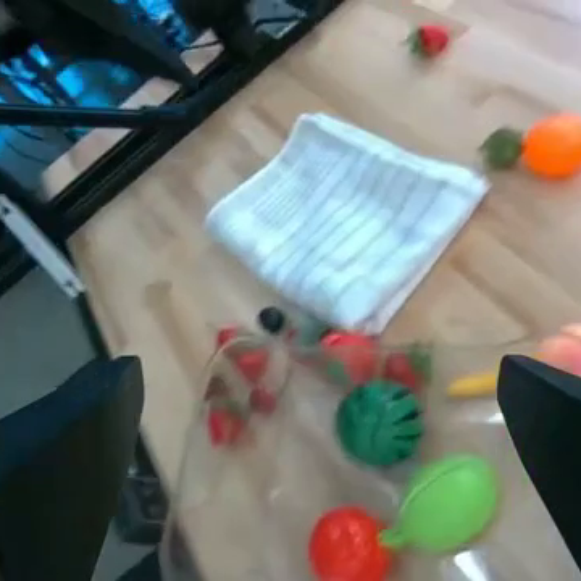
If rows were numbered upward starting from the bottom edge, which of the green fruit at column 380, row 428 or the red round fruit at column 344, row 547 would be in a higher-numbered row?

the green fruit

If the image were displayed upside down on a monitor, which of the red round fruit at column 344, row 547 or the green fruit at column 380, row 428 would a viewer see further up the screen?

the red round fruit

